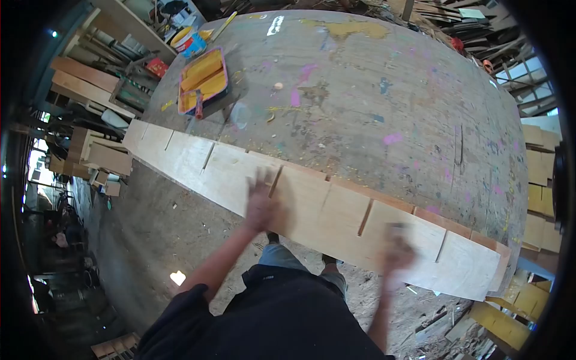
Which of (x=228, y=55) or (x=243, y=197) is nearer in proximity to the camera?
(x=243, y=197)

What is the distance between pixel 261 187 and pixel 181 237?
158.9 centimetres

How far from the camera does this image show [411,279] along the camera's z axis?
1.311ft

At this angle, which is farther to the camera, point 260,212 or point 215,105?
point 215,105

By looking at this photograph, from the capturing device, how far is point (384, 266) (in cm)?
42.4

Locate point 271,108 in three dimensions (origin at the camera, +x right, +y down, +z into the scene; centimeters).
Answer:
(-5.2, -30.3, 65.8)

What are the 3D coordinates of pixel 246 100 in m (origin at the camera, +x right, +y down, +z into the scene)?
(-0.164, -0.361, 0.694)

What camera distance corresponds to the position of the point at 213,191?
620 mm

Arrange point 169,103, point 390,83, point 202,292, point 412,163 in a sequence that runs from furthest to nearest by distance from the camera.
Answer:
point 169,103 > point 390,83 > point 412,163 > point 202,292

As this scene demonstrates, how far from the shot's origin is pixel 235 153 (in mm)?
618

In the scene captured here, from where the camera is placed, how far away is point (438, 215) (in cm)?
44.8

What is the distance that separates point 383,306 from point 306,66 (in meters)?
0.89

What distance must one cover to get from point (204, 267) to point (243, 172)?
1.086ft

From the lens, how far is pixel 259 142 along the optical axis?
0.65 meters

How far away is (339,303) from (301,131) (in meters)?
0.53

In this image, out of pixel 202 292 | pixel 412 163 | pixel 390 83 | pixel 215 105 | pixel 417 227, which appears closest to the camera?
pixel 202 292

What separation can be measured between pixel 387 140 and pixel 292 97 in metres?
0.38

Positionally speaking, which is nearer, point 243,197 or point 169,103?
point 243,197

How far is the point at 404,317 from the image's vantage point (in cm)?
104.1

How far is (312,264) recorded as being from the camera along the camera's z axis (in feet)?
4.29

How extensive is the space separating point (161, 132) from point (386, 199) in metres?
1.01

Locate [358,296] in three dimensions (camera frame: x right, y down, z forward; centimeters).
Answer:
(59.3, 88.2, 122.2)

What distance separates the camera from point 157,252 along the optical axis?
63.83 inches
